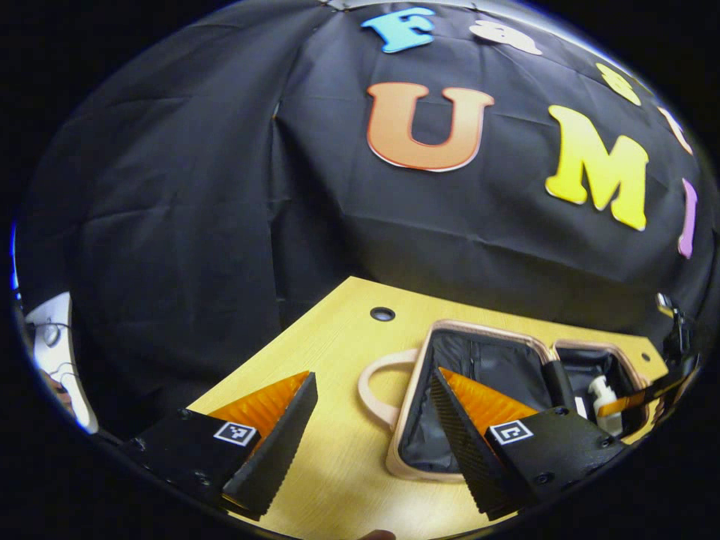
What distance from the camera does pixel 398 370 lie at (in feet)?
1.013

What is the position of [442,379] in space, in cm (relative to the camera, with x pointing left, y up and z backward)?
(-4.7, -7.3, -11.9)

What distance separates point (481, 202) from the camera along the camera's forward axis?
1.407 ft

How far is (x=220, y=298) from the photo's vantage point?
0.542m

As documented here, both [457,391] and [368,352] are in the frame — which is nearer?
[457,391]

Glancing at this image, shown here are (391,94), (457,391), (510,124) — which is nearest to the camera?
(457,391)

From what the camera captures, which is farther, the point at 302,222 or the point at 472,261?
the point at 302,222

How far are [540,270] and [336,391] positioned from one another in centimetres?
49.1

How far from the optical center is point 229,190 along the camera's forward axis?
473 millimetres

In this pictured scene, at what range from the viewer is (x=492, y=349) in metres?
0.301

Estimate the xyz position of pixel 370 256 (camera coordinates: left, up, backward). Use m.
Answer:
(-0.024, 0.037, -0.564)

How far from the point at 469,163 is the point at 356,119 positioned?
28.8 cm

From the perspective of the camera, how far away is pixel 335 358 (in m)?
0.324

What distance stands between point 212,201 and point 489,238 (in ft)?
2.060

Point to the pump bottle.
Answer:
(601, 390)

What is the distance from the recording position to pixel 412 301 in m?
0.509

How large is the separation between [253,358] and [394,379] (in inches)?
8.02

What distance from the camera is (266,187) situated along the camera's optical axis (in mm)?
534
